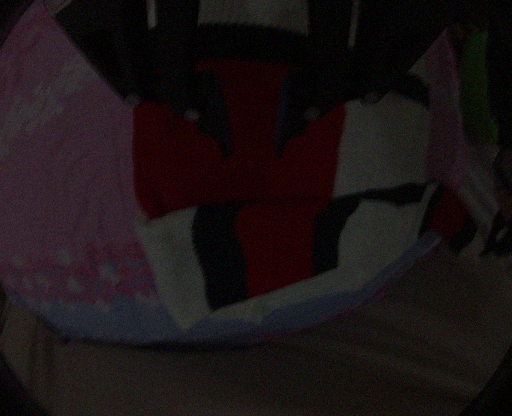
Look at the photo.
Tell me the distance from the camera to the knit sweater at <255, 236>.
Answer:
21.2 cm
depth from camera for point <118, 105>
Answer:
12.8 cm
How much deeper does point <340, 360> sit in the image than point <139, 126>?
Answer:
15.8 cm
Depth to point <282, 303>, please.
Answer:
30.4 cm
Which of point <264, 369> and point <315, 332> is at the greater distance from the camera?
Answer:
Point <315, 332>
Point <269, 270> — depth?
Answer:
23.9 cm
